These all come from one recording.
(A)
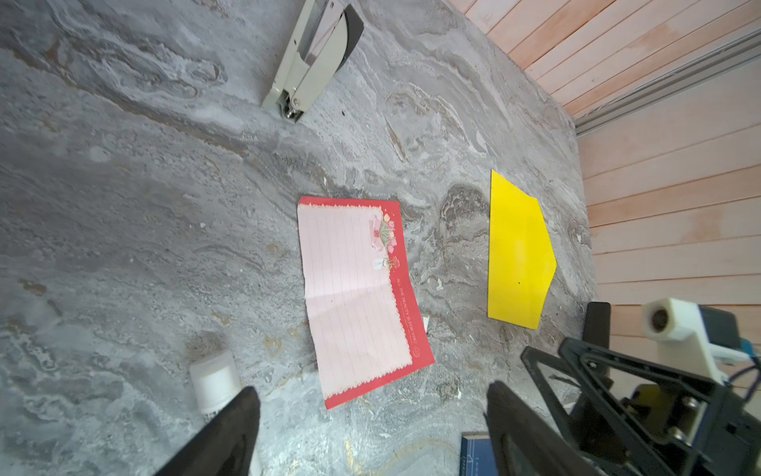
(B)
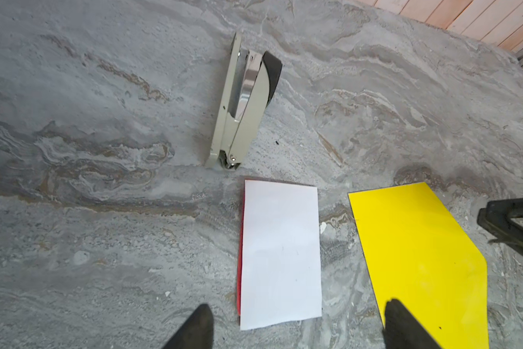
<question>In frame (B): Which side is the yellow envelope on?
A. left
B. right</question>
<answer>B</answer>
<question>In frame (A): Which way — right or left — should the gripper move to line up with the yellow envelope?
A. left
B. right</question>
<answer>B</answer>
